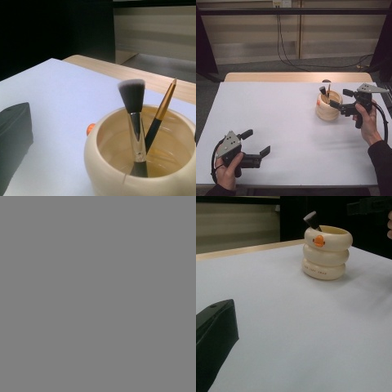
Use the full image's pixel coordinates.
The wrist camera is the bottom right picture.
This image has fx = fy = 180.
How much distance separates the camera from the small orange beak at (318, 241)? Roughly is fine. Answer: 34cm
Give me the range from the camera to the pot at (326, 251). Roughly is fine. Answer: 35cm
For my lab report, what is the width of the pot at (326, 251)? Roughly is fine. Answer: 10cm
